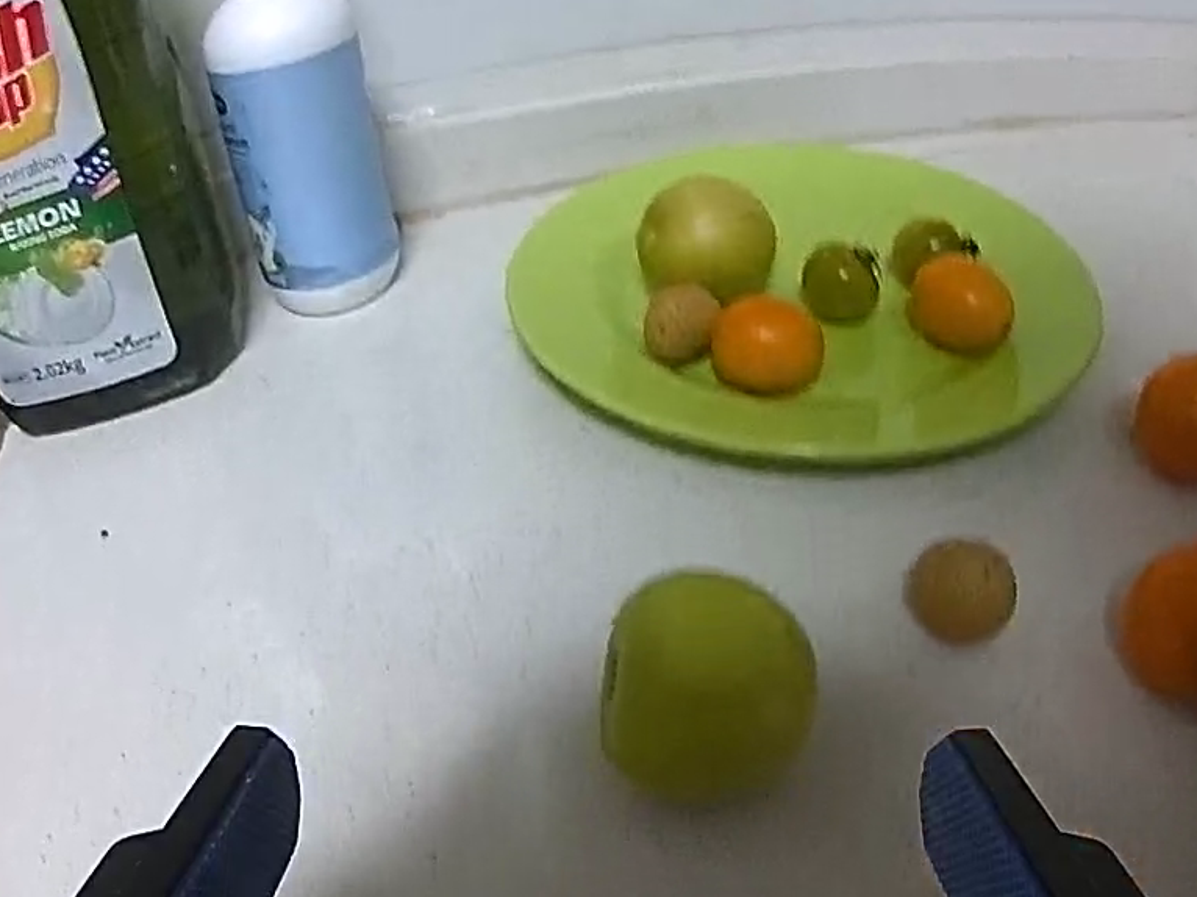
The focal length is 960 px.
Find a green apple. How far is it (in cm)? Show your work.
Location: (711, 677)
Edges: (697, 802), (722, 574)
Apparent size = √((722 - 697)² + (802 - 574)²) = 229 px
True size ≈ 4.8 cm
Distance = focal length · true size / apparent size = 960 · 4.8 / 229 = 20.1 cm
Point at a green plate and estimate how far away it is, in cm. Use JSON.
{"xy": [885, 402], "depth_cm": 29.7}
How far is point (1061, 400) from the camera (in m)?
0.305
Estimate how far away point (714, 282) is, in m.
0.325
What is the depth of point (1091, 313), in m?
0.310
